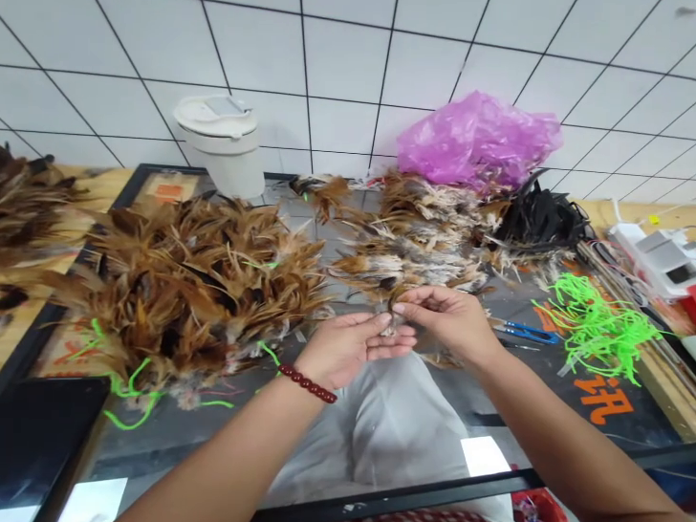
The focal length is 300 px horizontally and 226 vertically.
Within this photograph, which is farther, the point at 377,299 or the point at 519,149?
the point at 519,149

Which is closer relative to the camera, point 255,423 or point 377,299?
point 255,423

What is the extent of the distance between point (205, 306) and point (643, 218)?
877 mm

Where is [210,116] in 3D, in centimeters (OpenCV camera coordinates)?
(-15.5, -21.9, 39.1)

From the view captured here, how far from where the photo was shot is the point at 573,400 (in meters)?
0.32

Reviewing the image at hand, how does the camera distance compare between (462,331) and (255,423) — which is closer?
(255,423)

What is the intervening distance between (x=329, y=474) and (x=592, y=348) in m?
0.43

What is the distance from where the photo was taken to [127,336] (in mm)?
322

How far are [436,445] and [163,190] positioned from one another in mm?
636

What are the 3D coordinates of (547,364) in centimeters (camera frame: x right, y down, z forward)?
(25.3, 17.5, 34.3)

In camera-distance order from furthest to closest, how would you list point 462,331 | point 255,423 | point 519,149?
1. point 519,149
2. point 462,331
3. point 255,423

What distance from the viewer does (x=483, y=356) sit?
0.873 ft

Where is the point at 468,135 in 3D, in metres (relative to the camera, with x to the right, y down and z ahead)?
(0.151, -0.206, 0.371)

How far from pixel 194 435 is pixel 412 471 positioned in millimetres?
277

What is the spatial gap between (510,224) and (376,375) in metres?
0.39

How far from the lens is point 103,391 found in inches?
12.19

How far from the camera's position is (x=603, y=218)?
59.2cm

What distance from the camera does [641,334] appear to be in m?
0.34

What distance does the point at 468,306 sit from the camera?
291 millimetres

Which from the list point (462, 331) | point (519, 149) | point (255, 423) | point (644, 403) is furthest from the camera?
point (519, 149)

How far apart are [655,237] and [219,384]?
732mm

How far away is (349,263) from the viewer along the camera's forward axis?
1.360 ft

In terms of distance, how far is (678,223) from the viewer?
2.051ft
